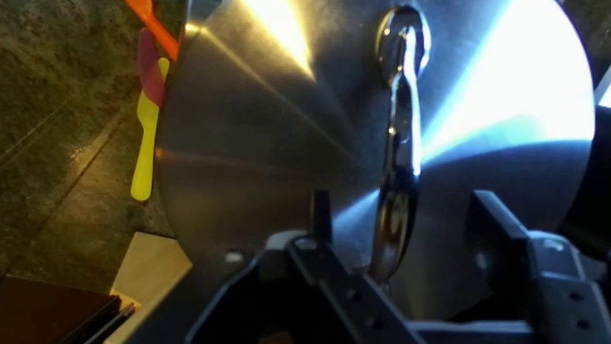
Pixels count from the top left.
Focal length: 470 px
The estimated depth of the surface at (355, 75) from the camera is 17.2 centimetres.
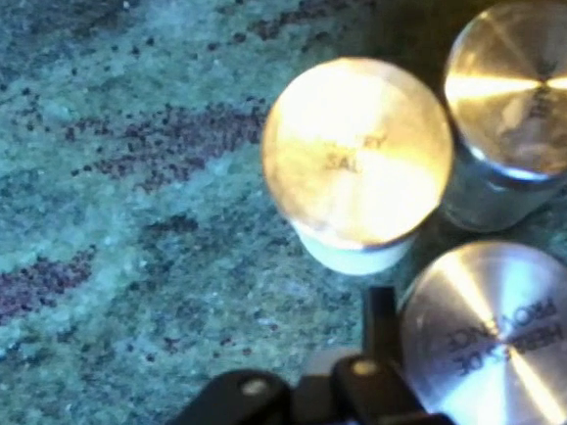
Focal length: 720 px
The estimated depth of the surface at (434, 321) from the camera is 14.0 centimetres.
